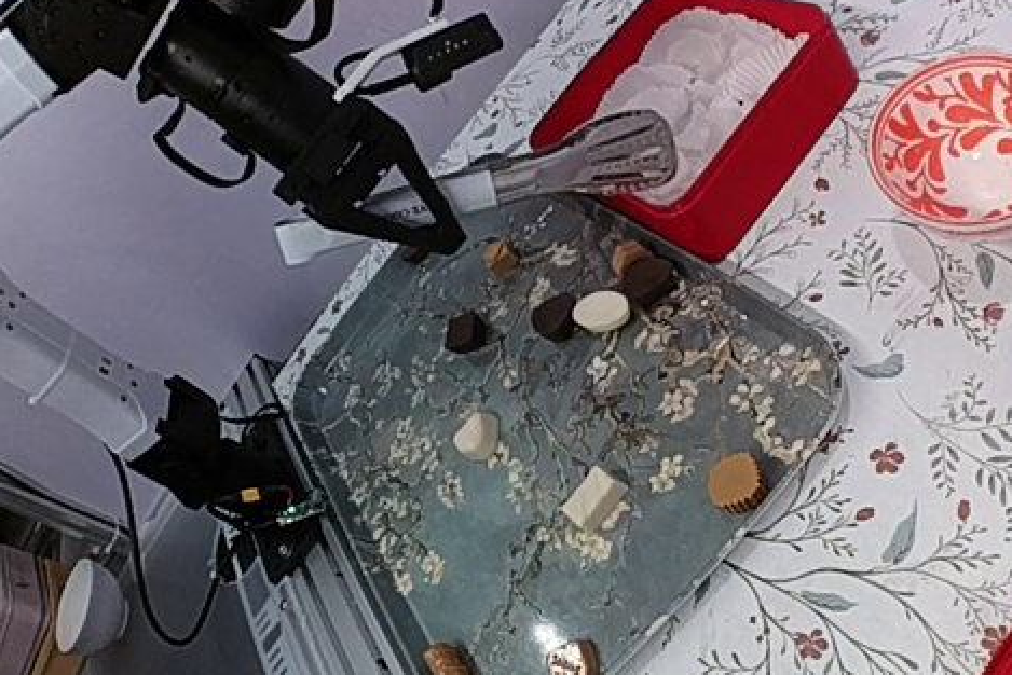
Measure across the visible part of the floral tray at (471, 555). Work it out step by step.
Real size ≈ 30.8 cm
Edges: (379, 594), (701, 264)
Apparent size = √((701 - 379)² + (594 - 264)²) = 461 px
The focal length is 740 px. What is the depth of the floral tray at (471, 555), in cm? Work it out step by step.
Distance from the camera = focal length · real size / apparent size = 740 · 30.8 / 461 = 49.4 cm
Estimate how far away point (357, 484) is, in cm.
58.5
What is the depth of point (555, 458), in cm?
45.4
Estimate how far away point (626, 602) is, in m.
0.379
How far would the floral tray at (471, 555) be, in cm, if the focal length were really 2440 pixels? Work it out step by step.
Distance from the camera = focal length · real size / apparent size = 2440 · 30.8 / 461 = 163.0 cm
